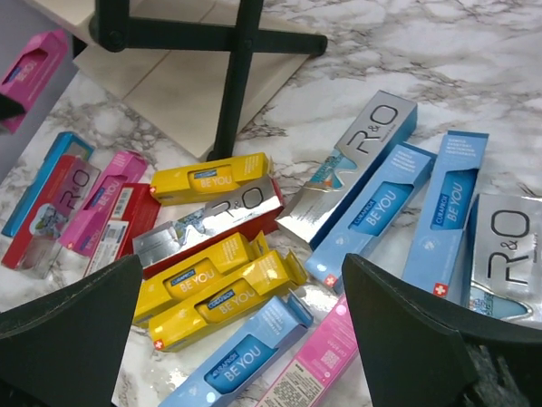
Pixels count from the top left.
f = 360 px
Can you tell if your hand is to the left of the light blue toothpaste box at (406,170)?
yes

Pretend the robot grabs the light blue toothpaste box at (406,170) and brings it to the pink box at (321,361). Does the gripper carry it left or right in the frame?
left

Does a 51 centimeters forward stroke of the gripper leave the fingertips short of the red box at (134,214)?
no

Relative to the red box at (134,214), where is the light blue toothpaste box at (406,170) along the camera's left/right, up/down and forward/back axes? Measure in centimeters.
right 30.1 centimeters / up 4.2 centimeters / back 10.5 centimeters

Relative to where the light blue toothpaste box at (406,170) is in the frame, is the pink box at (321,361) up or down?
down

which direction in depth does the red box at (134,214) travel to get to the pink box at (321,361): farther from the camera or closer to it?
closer

